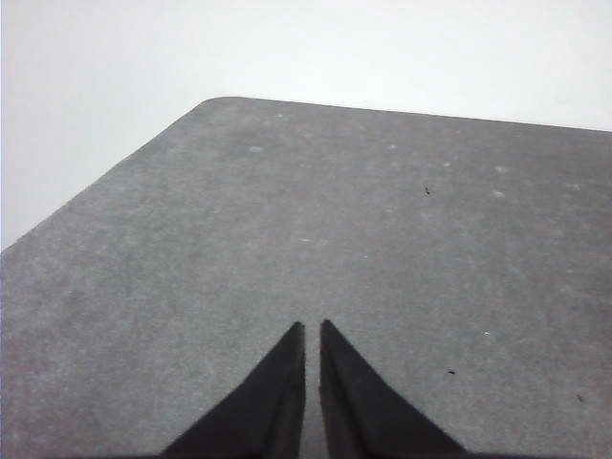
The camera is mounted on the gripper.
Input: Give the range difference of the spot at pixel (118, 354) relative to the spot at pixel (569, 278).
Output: roughly -8.7 cm
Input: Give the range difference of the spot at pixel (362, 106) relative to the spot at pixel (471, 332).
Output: roughly 41.5 cm
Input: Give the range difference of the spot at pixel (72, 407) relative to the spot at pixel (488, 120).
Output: roughly -45.9 cm
